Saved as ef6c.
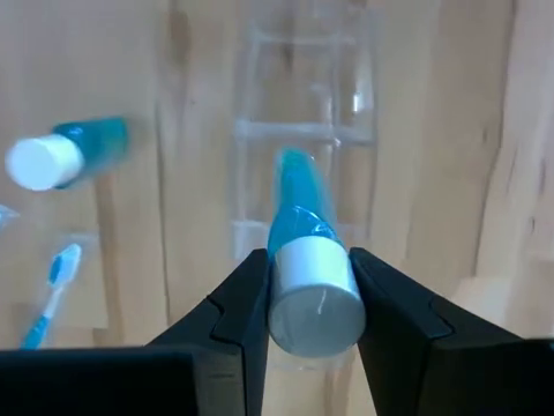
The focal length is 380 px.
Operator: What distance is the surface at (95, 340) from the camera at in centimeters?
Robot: Around 28.8 cm.
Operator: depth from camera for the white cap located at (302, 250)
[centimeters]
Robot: 9.3 cm from the camera.
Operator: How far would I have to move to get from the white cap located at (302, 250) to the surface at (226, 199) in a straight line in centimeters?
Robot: Best guess: 17.4 cm.
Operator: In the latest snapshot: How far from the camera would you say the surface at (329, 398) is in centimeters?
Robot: It's 31.0 cm away.
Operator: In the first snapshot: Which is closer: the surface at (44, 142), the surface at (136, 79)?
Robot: The surface at (44, 142) is in front.
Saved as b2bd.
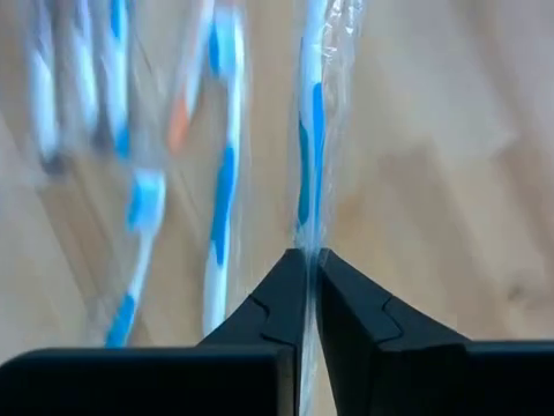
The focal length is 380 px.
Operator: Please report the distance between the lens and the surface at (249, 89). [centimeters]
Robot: Depth: 20.1 cm.
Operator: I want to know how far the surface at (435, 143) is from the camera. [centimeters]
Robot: The camera is 20.1 cm from the surface at (435, 143).
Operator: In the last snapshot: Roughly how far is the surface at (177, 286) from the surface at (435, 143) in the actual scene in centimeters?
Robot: approx 15.9 cm
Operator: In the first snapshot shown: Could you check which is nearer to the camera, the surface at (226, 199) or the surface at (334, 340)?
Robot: The surface at (334, 340) is closest.
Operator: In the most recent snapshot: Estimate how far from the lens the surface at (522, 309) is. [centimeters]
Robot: 19.8 cm.
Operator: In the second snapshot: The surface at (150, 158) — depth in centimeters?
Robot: The depth is 20.2 cm.
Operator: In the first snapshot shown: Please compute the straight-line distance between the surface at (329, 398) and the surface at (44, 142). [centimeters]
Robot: approx 27.7 cm
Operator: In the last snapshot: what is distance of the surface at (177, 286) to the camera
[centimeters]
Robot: About 20.3 cm.
